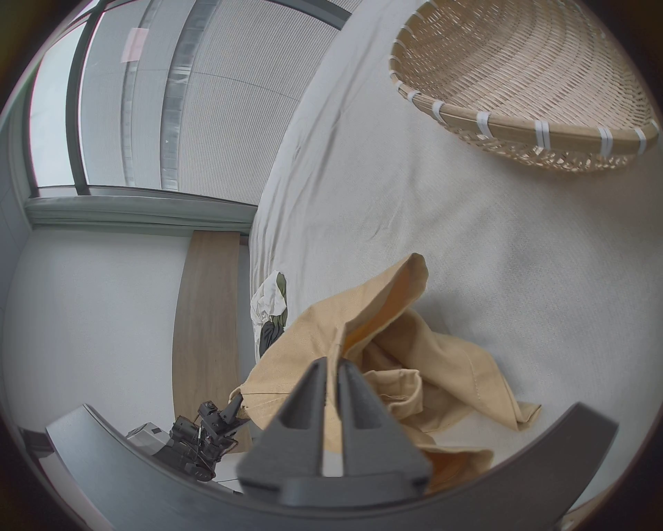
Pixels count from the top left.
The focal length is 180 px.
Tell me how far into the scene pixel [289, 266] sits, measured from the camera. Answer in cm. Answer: Around 54.1 cm
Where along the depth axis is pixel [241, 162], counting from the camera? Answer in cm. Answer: Around 103.7 cm
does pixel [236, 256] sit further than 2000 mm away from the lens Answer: No
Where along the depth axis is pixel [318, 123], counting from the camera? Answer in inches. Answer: Around 17.8 in
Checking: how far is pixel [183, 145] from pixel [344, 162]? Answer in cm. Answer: Around 122.5 cm
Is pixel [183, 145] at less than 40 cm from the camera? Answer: No
